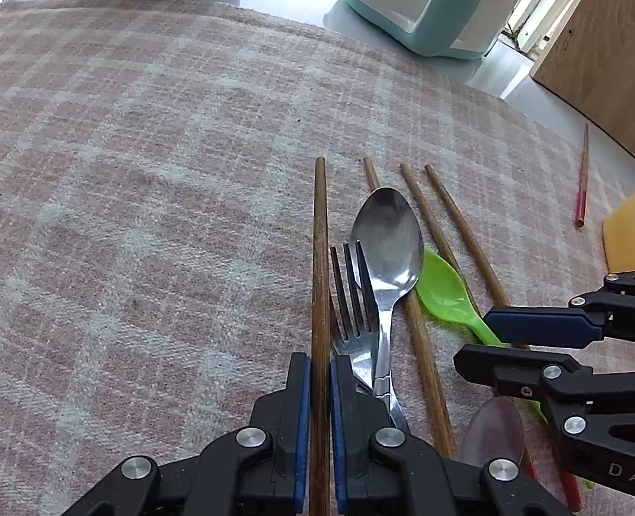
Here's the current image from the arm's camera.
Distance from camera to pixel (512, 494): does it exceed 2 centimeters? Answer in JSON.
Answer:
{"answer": true}
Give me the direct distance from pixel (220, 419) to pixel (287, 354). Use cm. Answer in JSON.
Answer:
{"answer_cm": 3.7}
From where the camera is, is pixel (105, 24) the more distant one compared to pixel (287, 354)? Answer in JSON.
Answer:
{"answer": true}
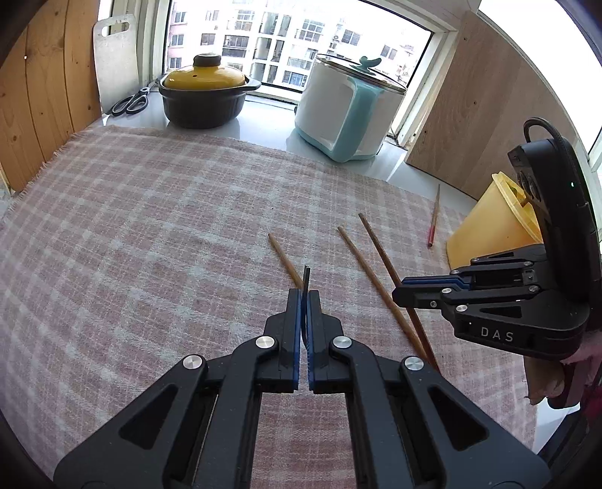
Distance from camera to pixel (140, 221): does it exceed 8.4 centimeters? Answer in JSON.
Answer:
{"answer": true}
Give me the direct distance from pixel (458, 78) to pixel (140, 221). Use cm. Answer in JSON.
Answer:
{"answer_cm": 57.8}
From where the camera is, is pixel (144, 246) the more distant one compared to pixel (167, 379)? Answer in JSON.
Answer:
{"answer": true}
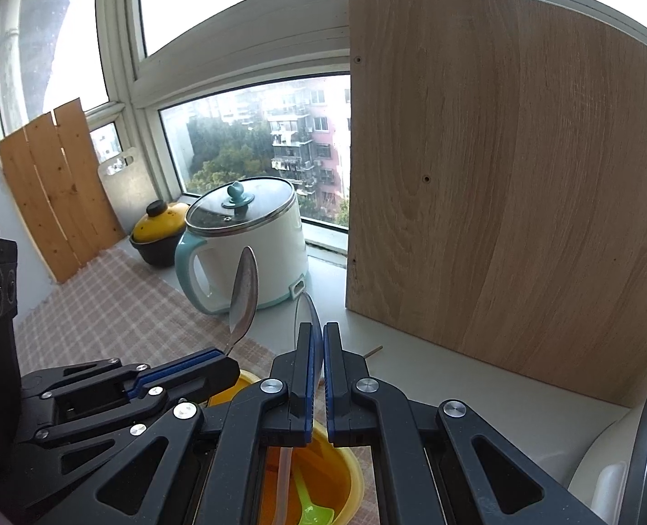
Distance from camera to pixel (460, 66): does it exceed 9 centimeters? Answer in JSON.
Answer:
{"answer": true}
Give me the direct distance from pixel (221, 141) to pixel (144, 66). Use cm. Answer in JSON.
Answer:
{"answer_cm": 32.0}
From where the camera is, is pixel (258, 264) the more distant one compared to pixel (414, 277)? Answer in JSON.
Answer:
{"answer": true}
